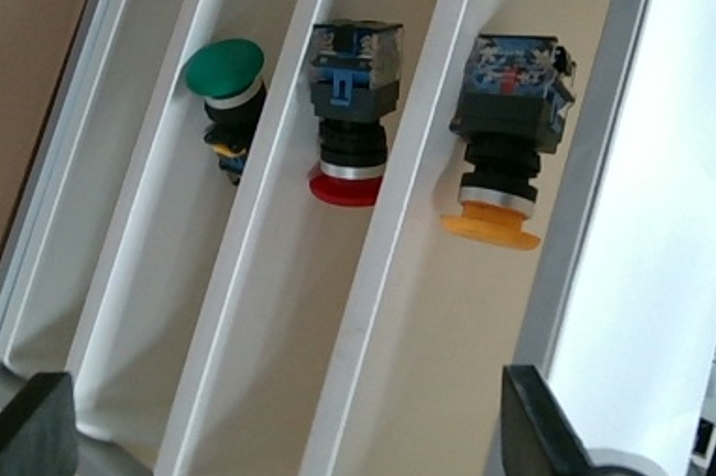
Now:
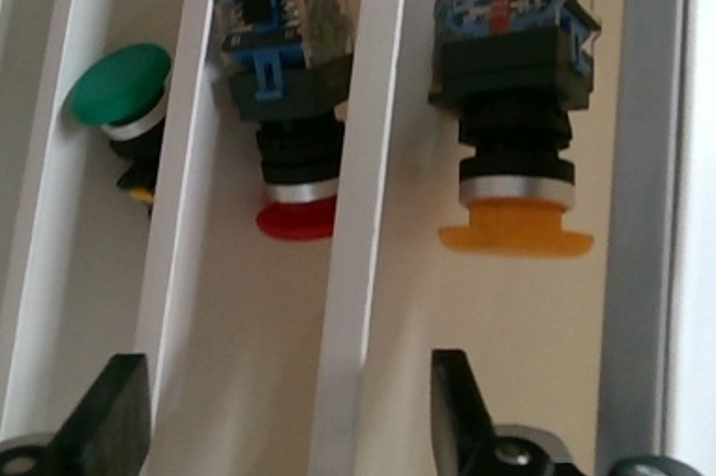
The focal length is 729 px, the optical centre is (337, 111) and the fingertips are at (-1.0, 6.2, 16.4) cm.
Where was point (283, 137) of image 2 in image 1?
[342, 132]
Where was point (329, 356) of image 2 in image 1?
[358, 286]
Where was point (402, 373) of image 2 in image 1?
[401, 303]
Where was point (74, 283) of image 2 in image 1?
[162, 206]
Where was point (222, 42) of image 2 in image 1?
[313, 58]
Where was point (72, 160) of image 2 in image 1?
[177, 115]
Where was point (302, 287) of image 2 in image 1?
[336, 235]
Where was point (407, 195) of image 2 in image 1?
[424, 189]
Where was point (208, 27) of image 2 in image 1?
[306, 46]
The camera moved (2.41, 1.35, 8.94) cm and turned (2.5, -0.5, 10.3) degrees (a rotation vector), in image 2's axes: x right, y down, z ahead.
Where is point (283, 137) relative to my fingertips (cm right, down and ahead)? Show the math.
Same point in image 1: (342, 132)
Lens distortion: small
Without the rotation = (342, 132) rotated by (-2.5, 0.5, -10.3) degrees = (355, 162)
Shift in x = 355 - 283 = 72 px
Pixels from centre = 355 - 337 = 18 px
Depth = (focal length × move right - pixels from centre × move ahead) / shift = (729 × 2.41 - 18 × 8.94) / 72 = (1756.89 - 160.92) / 72 = 1595.97 / 72 = 22.2 cm
Right of the camera = (x - centre x) × depth / focal length = (283 - 337) × 22.2 / 729 = -1.6 cm
Down from the camera = (y - centre y) × depth / focal length = (137 - 111) × 22.2 / 729 = 0.8 cm
From the fingertips = (right, down, depth) - fingertips = (-1.6, 0.8, 22.2) - (-1.0, 6.2, 16.4) = (-0.6, -5.4, 5.8) cm
Would the fingertips close on that exact spot? no
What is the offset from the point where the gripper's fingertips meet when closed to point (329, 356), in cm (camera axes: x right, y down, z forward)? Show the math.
Same point in image 1: (358, 286)
Lens distortion: small
Without the rotation = (358, 286) rotated by (-2.5, 0.5, -10.3) degrees = (399, 313)
Shift in x = 399 - 329 = 70 px
Pixels from centre = 399 - 337 = 62 px
Depth = (focal length × move right - pixels from centre × move ahead) / shift = (729 × 2.41 - 62 × 8.94) / 70 = (1756.89 - 554.28) / 70 = 1202.61 / 70 = 17.2 cm
Right of the camera = (x - centre x) × depth / focal length = (329 - 337) × 17.2 / 729 = -0.2 cm
Down from the camera = (y - centre y) × depth / focal length = (356 - 111) × 17.2 / 729 = 5.8 cm
From the fingertips = (right, down, depth) - fingertips = (-0.2, 5.8, 17.2) - (-1.0, 6.2, 16.4) = (0.8, -0.4, 0.8) cm
Would the fingertips close on that exact spot? maybe
